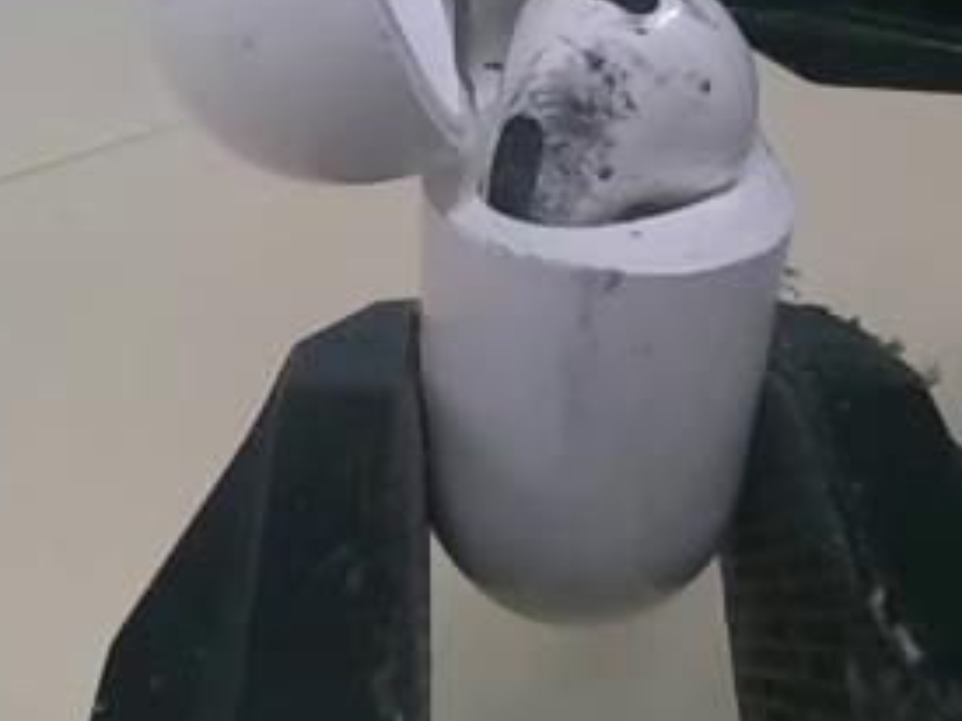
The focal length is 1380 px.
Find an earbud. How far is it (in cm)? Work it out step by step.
Position in the image: (634, 92)
Opposite edges: (507, 74), (757, 124)
Apparent size = sqrt((757 - 507)**2 + (124 - 74)**2) = 255 px
True size ~ 1.3 cm
Distance = focal length * true size / apparent size = 1380 * 1.3 / 255 = 7.0 cm
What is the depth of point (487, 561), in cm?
7.9
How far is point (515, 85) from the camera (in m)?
0.07
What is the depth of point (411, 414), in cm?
7.4
